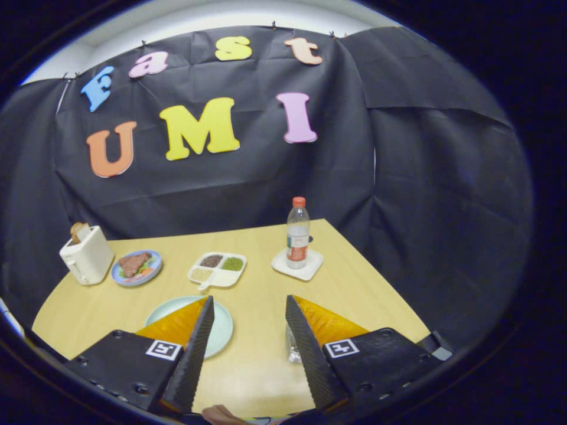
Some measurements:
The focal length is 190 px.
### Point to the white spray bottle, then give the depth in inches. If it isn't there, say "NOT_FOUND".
NOT_FOUND

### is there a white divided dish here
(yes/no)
Yes.

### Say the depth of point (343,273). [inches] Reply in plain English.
From the viewpoint of this photo, point (343,273) is 20.1 inches away.

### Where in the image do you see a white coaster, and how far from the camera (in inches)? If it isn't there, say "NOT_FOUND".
(297,266), 20.9 inches

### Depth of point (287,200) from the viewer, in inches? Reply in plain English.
Seen from the camera, point (287,200) lies at a depth of 38.6 inches.

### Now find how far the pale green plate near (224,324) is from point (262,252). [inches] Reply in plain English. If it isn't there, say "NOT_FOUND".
The estimated distance from the pale green plate near (224,324) to point (262,252) is 13.2 inches.

